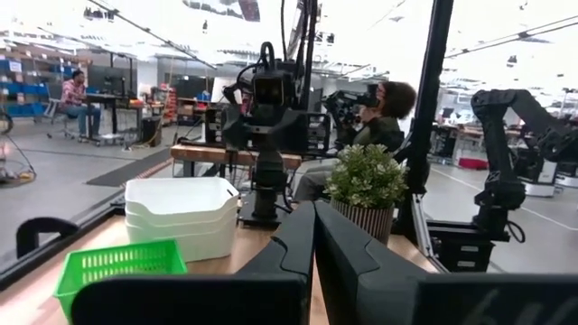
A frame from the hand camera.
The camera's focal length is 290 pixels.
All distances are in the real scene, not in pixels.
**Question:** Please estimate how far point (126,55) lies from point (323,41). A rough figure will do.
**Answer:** 318 centimeters

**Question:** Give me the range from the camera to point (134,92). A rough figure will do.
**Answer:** 487 centimeters

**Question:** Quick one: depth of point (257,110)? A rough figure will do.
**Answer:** 43 centimeters

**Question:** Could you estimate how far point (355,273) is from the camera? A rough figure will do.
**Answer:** 6 centimeters

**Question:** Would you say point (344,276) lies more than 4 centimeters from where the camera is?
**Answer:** yep

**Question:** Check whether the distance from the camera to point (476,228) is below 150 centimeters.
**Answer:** yep

